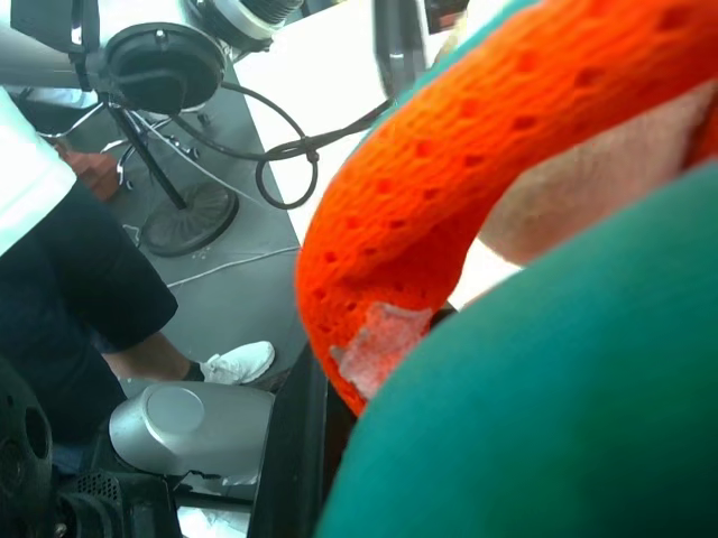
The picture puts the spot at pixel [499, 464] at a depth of 5.2 centimetres.
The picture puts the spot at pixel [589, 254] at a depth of 5.1 centimetres.
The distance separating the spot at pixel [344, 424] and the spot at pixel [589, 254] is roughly 3.9 centimetres.
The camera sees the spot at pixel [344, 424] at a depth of 6.3 centimetres.
